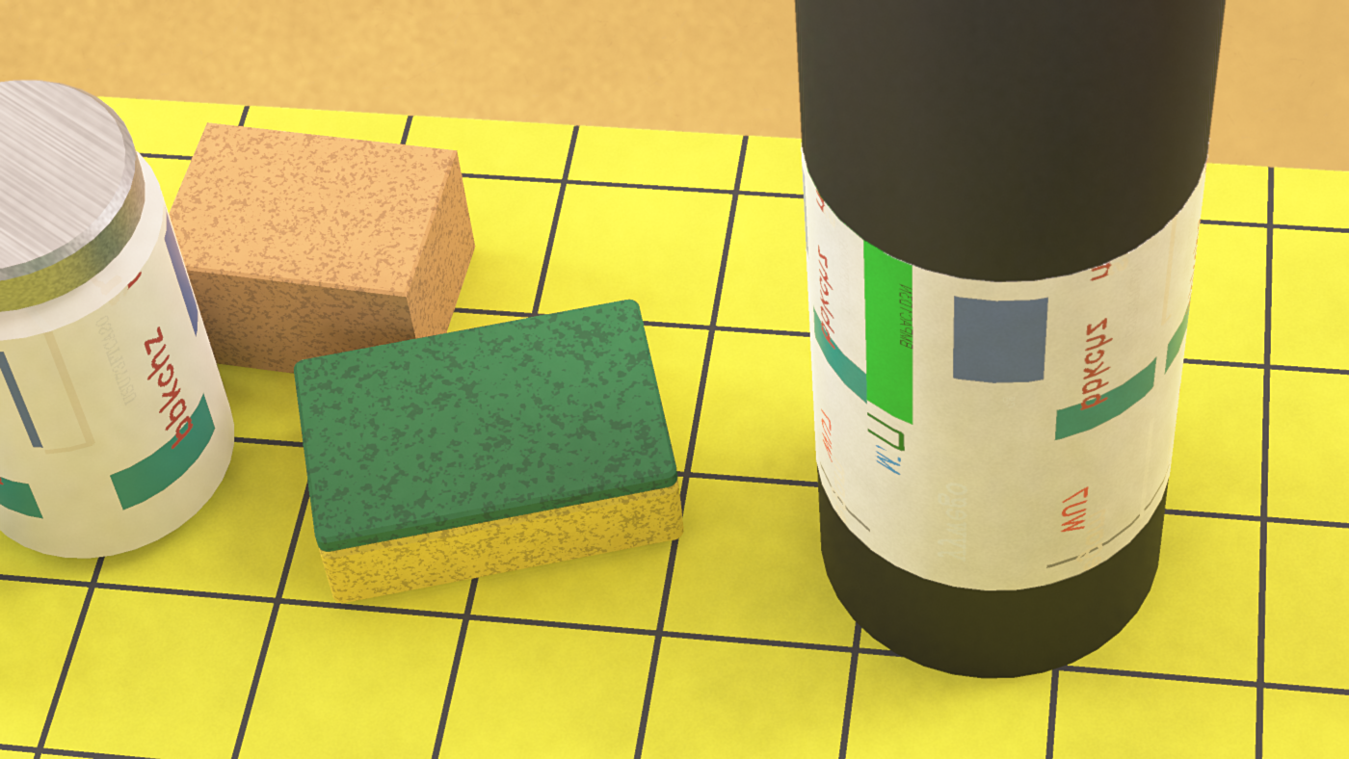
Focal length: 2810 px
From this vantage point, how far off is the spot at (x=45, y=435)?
Around 69.7 centimetres
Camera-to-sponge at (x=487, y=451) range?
Around 72.1 centimetres
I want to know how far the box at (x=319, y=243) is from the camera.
Around 75.3 centimetres
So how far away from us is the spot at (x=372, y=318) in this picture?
Around 75.1 centimetres
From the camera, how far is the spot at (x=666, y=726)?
Around 70.2 centimetres
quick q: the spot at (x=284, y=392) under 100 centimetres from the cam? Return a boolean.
True
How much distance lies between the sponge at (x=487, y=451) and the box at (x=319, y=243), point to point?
Around 7.9 centimetres
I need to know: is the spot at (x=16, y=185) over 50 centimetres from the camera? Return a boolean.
True
